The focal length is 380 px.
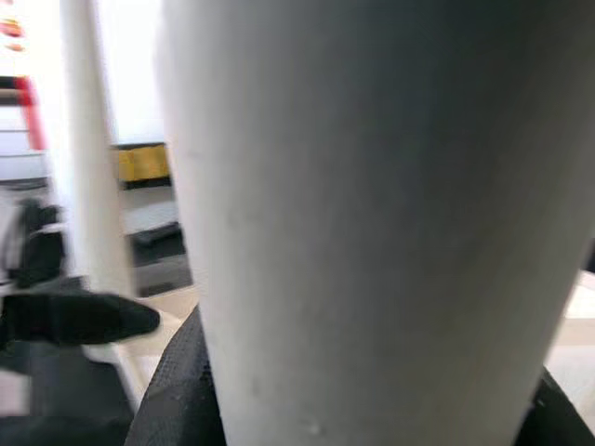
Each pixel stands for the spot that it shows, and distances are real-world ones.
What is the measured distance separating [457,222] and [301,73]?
0.03m

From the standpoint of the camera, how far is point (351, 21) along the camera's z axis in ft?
0.12

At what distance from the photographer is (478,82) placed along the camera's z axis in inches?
1.53

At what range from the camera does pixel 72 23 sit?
0.33 meters

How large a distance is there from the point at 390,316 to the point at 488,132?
2.5 cm

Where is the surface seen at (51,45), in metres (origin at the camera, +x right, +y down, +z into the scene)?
(-0.217, -0.153, 0.327)

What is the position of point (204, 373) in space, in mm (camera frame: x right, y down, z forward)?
(-17, 27, 67)

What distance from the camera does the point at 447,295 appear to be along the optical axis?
0.05 meters

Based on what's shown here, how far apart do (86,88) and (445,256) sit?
0.38 m

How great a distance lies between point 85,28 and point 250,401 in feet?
1.26

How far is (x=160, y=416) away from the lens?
60mm

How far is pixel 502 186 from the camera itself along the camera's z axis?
4.3cm

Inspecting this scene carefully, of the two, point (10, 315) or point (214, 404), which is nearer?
point (214, 404)

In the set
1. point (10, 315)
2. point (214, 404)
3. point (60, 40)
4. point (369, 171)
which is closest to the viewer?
point (369, 171)

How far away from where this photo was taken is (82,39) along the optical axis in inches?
13.12

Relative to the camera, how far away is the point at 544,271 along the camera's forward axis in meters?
0.05

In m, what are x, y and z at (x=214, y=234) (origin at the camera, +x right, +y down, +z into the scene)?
(-0.012, 0.002, 0.054)

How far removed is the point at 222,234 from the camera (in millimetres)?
53

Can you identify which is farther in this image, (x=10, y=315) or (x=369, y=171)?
(x=10, y=315)

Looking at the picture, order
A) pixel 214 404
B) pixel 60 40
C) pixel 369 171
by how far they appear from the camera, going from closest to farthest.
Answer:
pixel 369 171
pixel 214 404
pixel 60 40

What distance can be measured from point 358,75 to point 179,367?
0.187ft

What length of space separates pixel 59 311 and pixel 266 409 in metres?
0.21

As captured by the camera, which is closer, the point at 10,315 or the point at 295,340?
the point at 295,340
